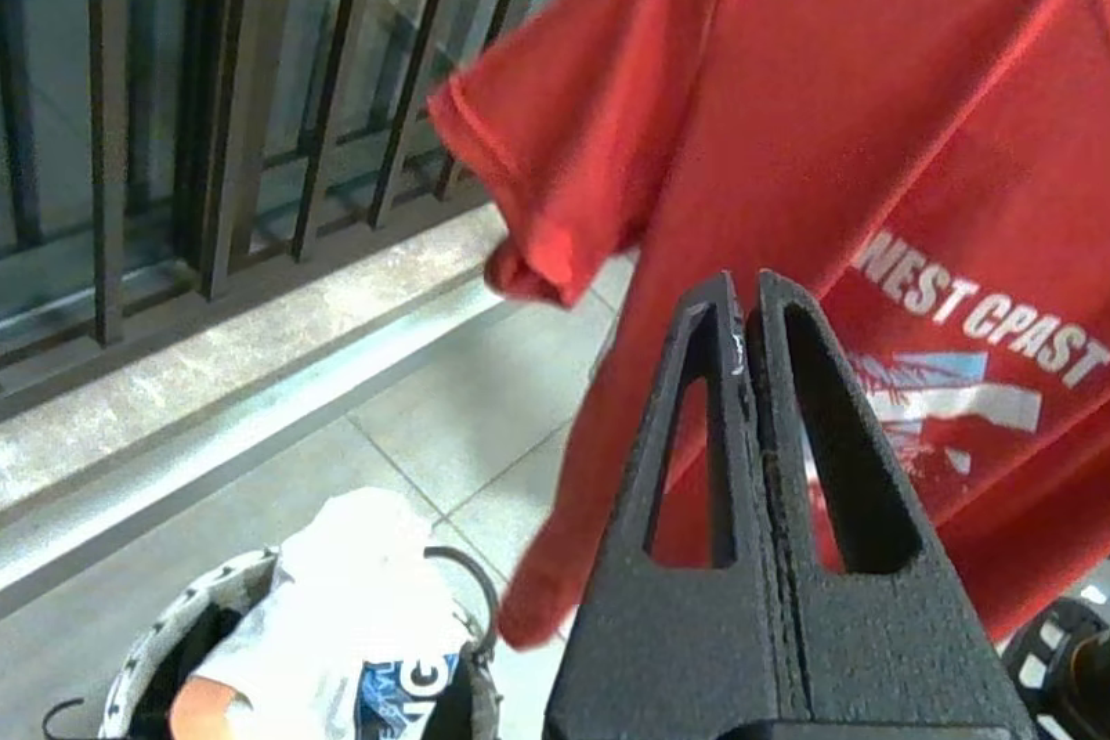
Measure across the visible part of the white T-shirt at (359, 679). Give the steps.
Real size ≈ 20.2 cm
Opposite edges: (255, 606), (420, 722)
Size in pixels = sqrt((420 - 255)^2 + (722 - 606)^2) = 202 px
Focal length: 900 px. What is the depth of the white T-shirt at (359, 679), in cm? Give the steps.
Distance from the camera = focal length * real size / size in pixels = 900 * 20.2 / 202 = 90.0 cm
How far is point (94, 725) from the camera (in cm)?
105.6
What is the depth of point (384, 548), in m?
0.94
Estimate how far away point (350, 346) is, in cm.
134.7
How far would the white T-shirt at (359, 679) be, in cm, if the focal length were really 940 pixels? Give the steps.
Distance from the camera = focal length * real size / size in pixels = 940 * 20.2 / 202 = 94.0 cm
